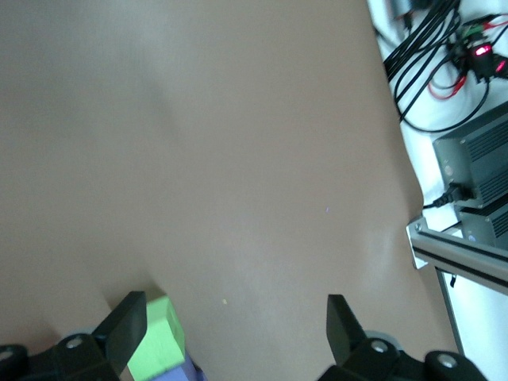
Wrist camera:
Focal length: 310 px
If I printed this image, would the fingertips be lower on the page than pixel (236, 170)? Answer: yes
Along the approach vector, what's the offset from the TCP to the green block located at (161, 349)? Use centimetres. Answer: 16.6 centimetres
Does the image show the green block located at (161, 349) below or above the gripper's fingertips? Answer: below
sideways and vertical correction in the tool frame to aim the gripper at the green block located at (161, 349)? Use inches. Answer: left 3.8 inches, down 5.0 inches
